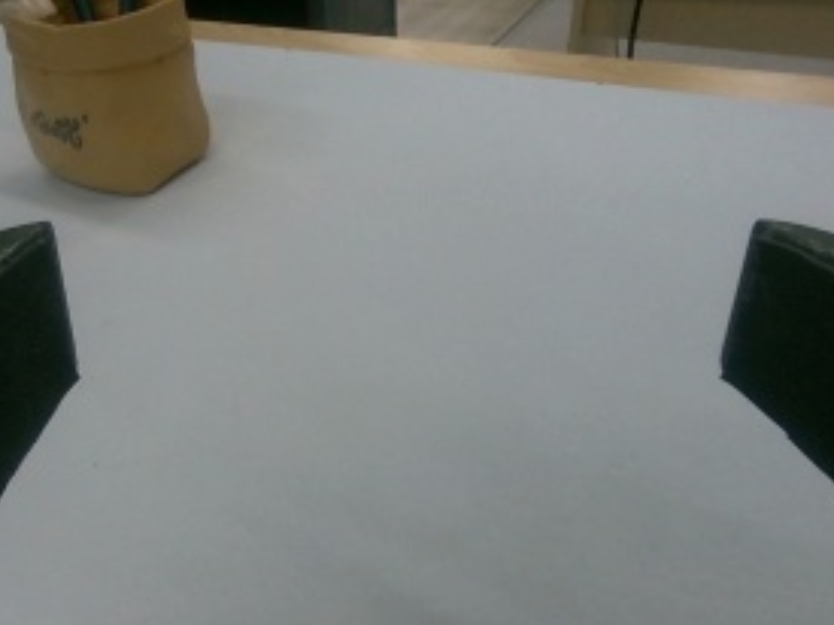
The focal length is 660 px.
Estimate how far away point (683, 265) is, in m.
0.228
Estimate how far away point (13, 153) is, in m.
0.343
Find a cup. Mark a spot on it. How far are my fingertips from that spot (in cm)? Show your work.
Where the fingertips would meet: at (403, 299), depth ≈ 11.2 cm
Cup: at (113, 113), depth ≈ 27.2 cm
Forward = object depth - fingertip depth = 27.2 - 11.2 = 16.0 cm
Right of the fingertips ≈ -10.7 cm
Down from the fingertips ≈ -6.7 cm
Distance = √(forward² + right² + down²) = √(16.0² + (-10.7)² + (-6.7)²) = 20.4 cm
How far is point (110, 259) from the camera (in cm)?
25.7
